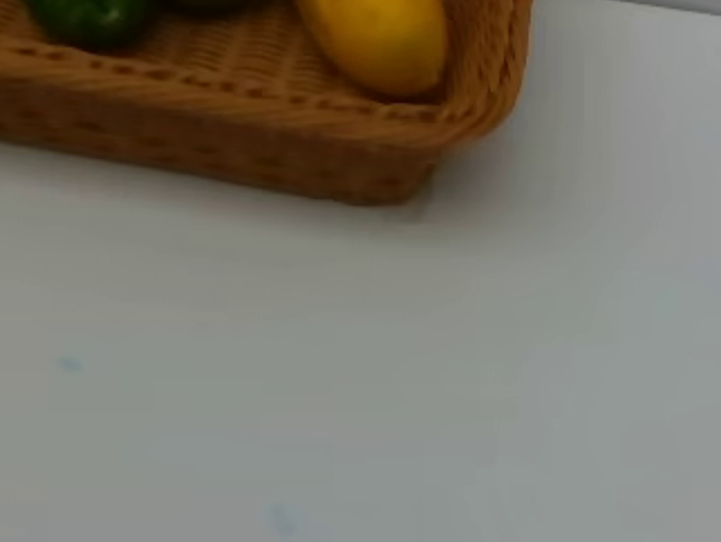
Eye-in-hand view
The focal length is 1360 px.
[INFO] distance camera to the tan basket @ [178, 139]: 544 millimetres.
[INFO] estimated depth of the spot at pixel [489, 281]: 543 millimetres.
[INFO] the spot at pixel [352, 137] distance from viewpoint: 506 millimetres.
